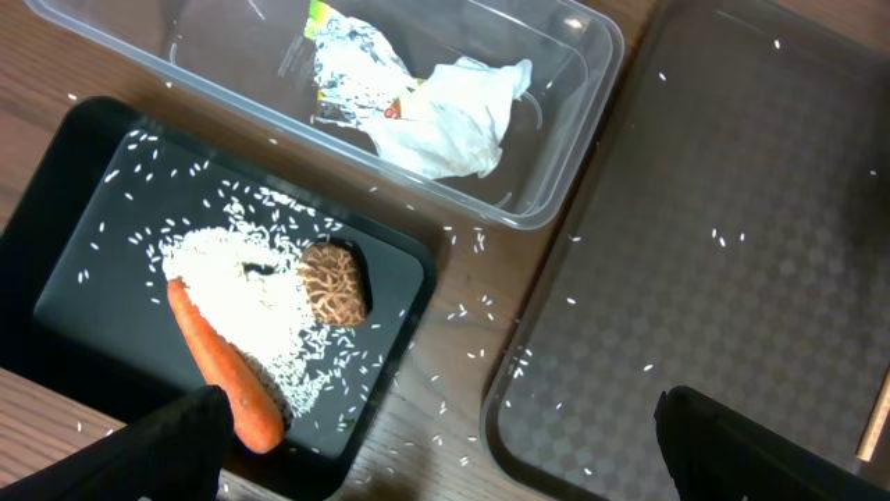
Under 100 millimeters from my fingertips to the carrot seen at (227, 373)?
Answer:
no
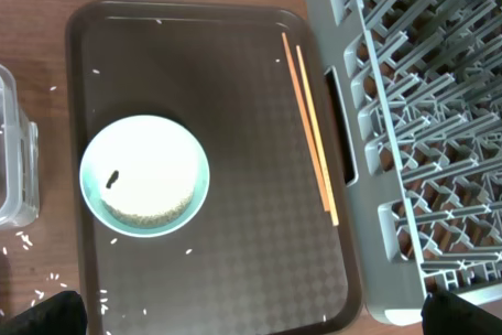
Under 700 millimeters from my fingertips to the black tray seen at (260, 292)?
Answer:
yes
